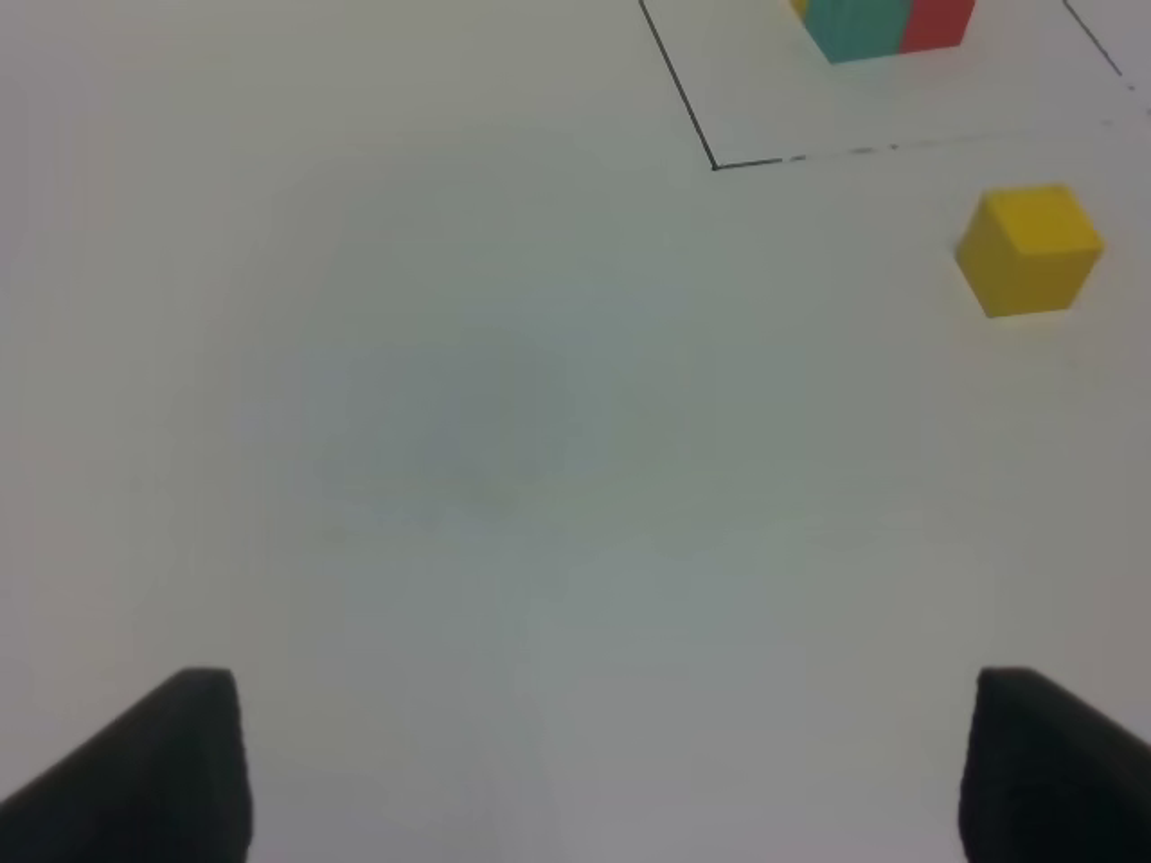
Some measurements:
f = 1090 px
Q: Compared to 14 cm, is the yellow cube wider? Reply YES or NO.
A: NO.
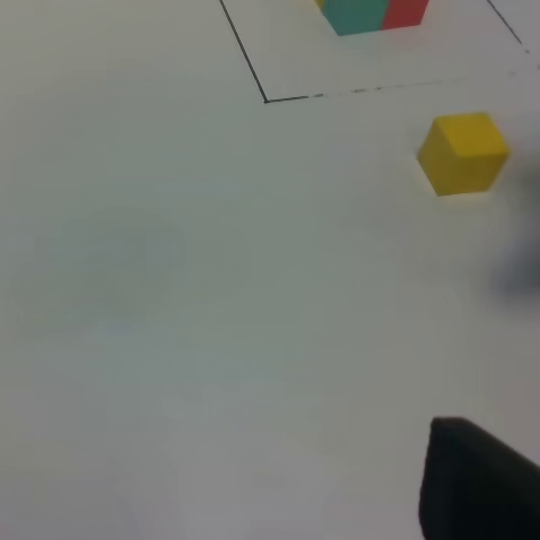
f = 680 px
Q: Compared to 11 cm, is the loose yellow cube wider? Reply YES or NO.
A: NO.
